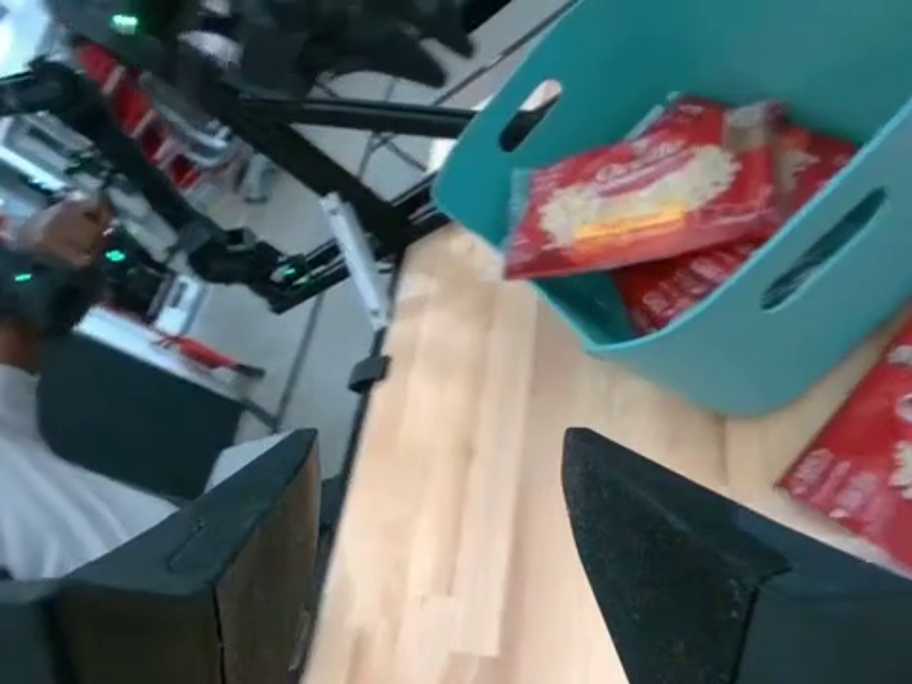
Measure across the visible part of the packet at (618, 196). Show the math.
Physical size: about 14.5 cm
Edge pixels: (521, 221), (771, 157)
Size in the image = sqrt((771 - 521)^2 + (221 - 157)^2) = 258 px
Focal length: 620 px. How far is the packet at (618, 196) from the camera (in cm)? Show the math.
Depth = focal length * physical size / size in the image = 620 * 14.5 / 258 = 34.8 cm
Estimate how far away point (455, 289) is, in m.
0.587
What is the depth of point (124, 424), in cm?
245.7
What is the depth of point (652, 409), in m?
0.366
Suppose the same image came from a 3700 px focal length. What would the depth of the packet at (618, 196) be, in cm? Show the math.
Depth = focal length * physical size / size in the image = 3700 * 14.5 / 258 = 207.9 cm
